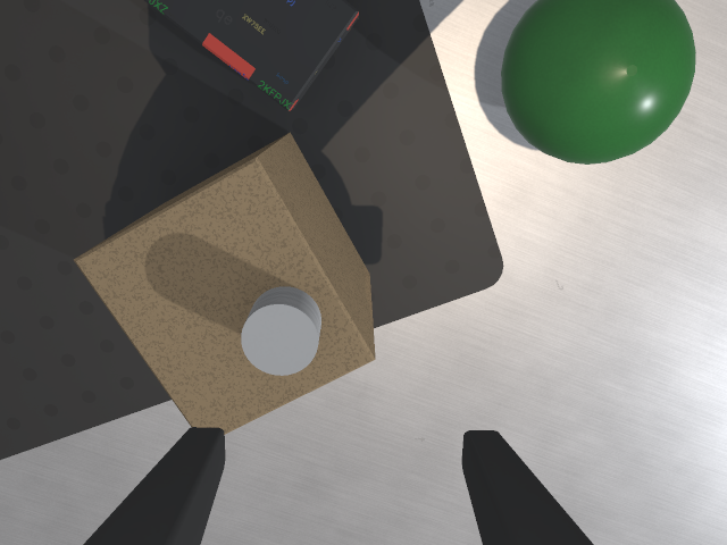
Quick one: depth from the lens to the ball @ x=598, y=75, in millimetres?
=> 178
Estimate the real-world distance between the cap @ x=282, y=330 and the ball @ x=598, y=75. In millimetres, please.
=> 115
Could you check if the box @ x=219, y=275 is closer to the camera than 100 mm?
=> Nope
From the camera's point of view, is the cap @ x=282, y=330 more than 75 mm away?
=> Yep
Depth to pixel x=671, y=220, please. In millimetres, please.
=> 251
